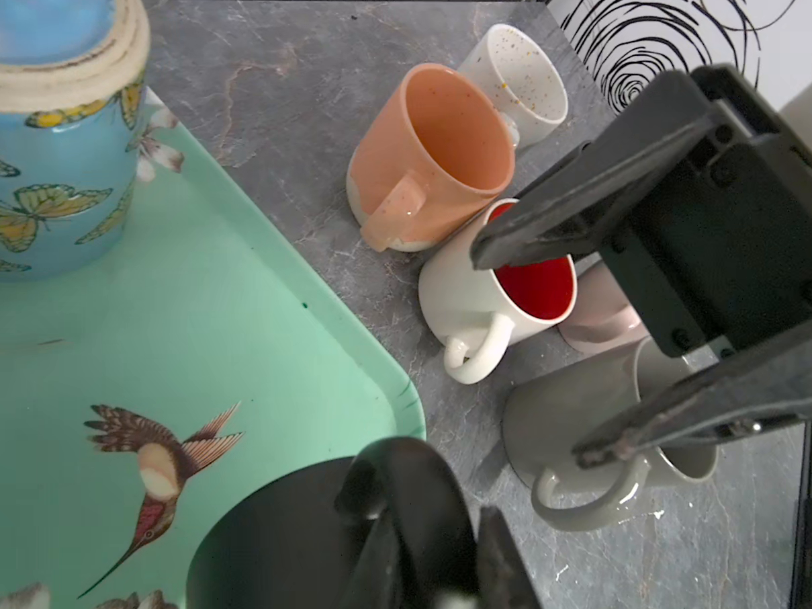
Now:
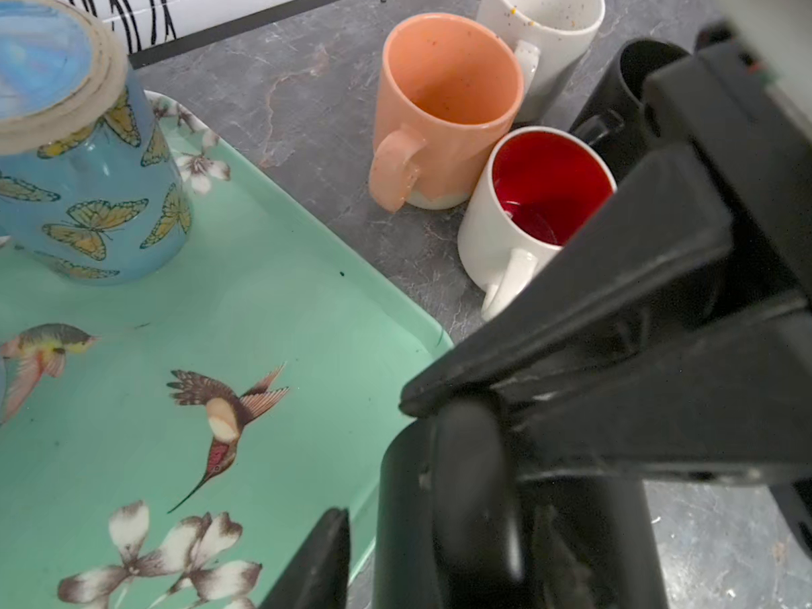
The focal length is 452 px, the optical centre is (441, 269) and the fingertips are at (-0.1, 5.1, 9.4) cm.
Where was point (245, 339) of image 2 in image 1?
[190, 370]
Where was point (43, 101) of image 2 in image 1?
[45, 52]
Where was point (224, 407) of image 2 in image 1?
[162, 455]
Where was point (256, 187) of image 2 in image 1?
[215, 188]
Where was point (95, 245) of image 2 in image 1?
[23, 234]
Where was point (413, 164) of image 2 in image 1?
[419, 213]
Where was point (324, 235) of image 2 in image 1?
[293, 259]
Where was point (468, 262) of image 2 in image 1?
[430, 311]
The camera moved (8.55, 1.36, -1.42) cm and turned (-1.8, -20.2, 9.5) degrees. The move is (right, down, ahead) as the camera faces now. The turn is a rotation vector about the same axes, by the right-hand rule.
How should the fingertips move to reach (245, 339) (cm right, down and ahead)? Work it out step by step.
Same point in image 1: (190, 370)
Lens distortion: small
With the camera's turn undone = (190, 370) rotated by (1.8, 20.2, -9.5) degrees = (387, 368)
Shift in x = 387 - 245 = 142 px
Pixels from centre = 387 - 441 = -54 px
Depth = (focal length * move right - pixels from centre * move ahead) / shift = (452 * 8.55 - (-54) * (-1.42)) / 142 = (3864.6 - 76.68) / 142 = 3787.92 / 142 = 26.7 cm
Right of the camera: about -11.5 cm
Down from the camera: about 3.8 cm
Offset = (right, down, depth) - fingertips = (-11.5, 3.8, 26.7) - (-0.1, 5.1, 9.4) = (-11.4, -1.3, 17.3) cm
Between the fingers? no
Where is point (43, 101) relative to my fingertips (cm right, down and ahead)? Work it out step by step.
Same point in image 1: (45, 52)
Lens distortion: small
With the camera's turn undone = (45, 52) rotated by (1.8, 20.2, -9.5) degrees = (241, 125)
Shift in x = 241 - 43 = 198 px
Pixels from centre = 241 - 441 = -200 px
Depth = (focal length * move right - pixels from centre * move ahead) / shift = (452 * 8.55 - (-200) * (-1.42)) / 198 = (3864.6 - 284) / 198 = 3580.6 / 198 = 18.1 cm
Right of the camera: about -16.0 cm
Down from the camera: about -6.3 cm
Offset = (right, down, depth) - fingertips = (-16.0, -6.3, 18.1) - (-0.1, 5.1, 9.4) = (-15.9, -11.4, 8.7) cm
Between the fingers? no
